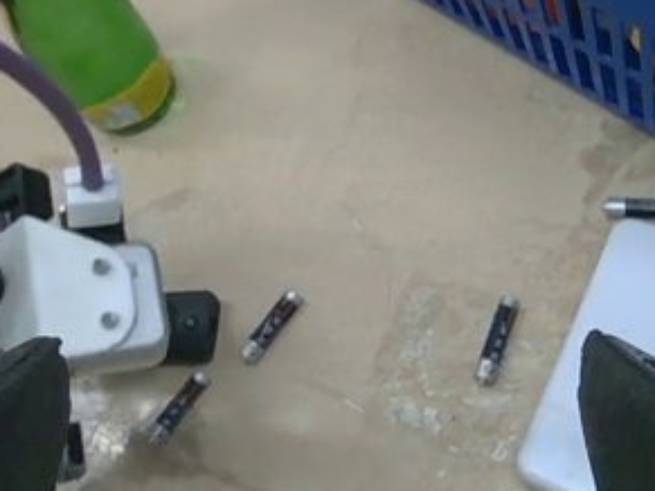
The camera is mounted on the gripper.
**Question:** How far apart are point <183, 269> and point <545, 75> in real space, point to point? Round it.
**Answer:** 23 cm

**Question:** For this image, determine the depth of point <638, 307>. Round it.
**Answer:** 39 cm

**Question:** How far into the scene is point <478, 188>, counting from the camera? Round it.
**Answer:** 46 cm

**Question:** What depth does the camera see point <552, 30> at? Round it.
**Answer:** 43 cm

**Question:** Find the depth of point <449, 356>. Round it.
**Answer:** 43 cm

